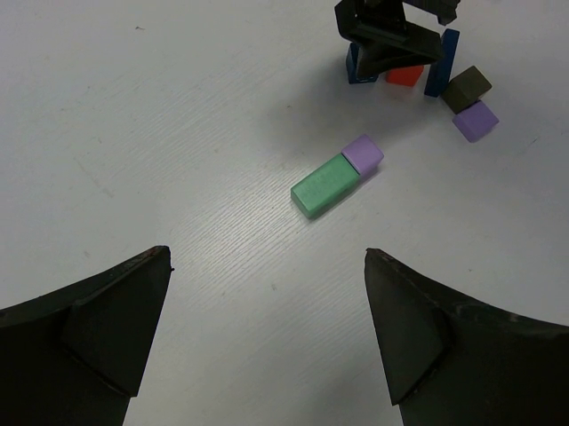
Someone behind the camera has a finger on the brown cube located at 465,89. Should I tell them to slide it left or right to reach the green block located at 323,188?
Answer:
left
If you stood in front of the camera looking at it, would the brown cube located at 465,89 be on your left?
Answer:
yes
In top-left-origin pixel coordinates, would checking whether the y of the brown cube located at 465,89 is below the y of the green block located at 323,188 numerically return true?
Answer:
yes
Scanning upward from the bottom edge of the image, which of the purple cube located at 476,120 or the green block located at 323,188 do you hit first?
Answer:
the green block
I want a half-size crop that includes the purple cube located at 476,120. Which half do I discard, right or left?
Answer:
left
Facing the camera, which way do I nudge the purple cube located at 476,120 so it gets nearer the green block located at 323,188, my right or left?
Answer:
right
